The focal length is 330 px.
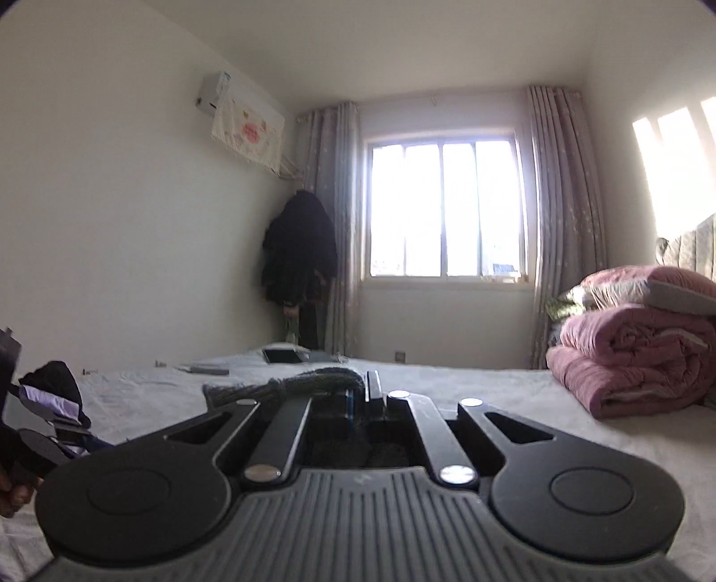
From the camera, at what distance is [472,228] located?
2.61 metres

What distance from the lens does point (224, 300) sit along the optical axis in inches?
88.63

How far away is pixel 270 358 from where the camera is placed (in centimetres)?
155.7

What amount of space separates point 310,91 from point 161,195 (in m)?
1.70

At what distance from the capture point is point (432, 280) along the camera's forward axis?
8.492ft

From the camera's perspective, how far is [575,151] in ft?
6.66

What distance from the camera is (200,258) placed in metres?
2.02

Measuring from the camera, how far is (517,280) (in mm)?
2360

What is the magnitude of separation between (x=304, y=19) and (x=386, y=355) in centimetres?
263.6

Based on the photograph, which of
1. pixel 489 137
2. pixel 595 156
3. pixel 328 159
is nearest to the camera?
pixel 595 156

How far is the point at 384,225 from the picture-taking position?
2873 mm

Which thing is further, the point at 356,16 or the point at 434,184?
the point at 434,184

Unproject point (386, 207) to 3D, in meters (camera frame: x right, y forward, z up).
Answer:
(0.241, 2.869, 0.805)

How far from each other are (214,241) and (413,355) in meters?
1.72

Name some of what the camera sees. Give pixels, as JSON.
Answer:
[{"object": "grey sweater", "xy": [287, 384]}]

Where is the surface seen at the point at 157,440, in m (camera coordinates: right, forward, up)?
(-0.046, 0.061, -0.032)

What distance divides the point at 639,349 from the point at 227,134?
7.922 feet

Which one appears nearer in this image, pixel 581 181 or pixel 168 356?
pixel 168 356
